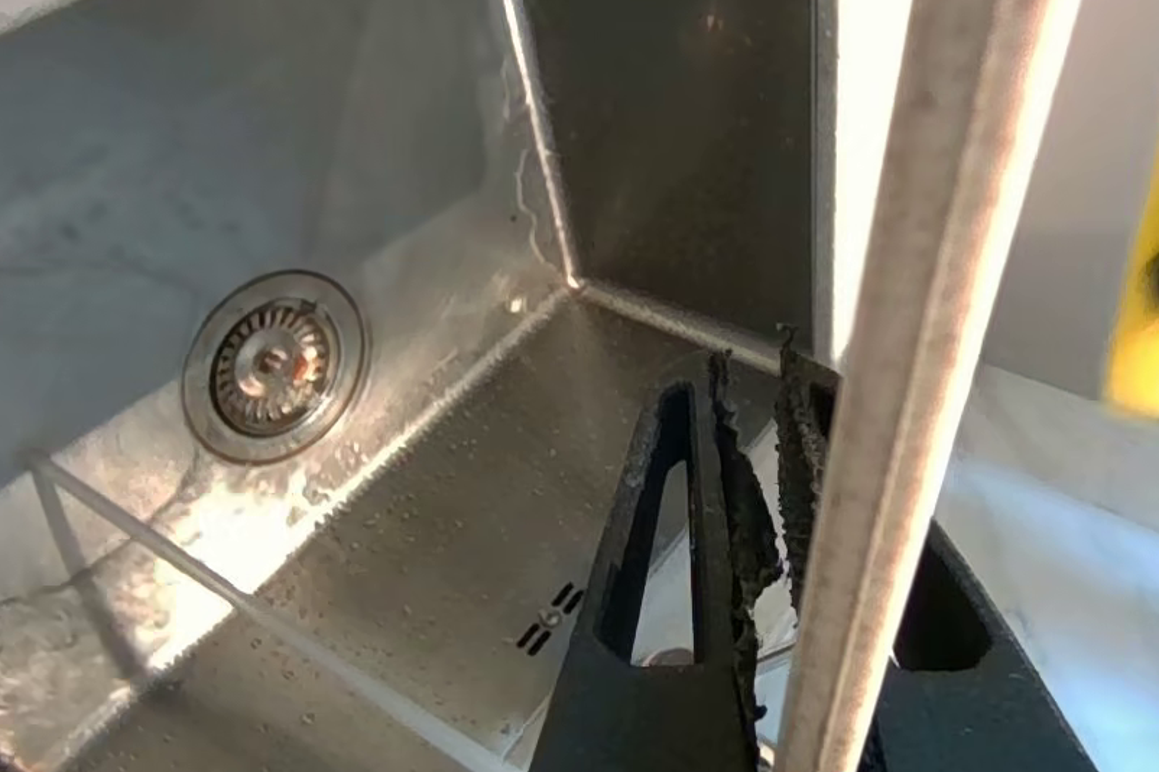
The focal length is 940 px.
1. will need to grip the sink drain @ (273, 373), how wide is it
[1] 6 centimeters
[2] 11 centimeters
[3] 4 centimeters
[2] 11 centimeters
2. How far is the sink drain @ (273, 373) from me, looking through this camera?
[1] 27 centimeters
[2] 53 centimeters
[2] 53 centimeters
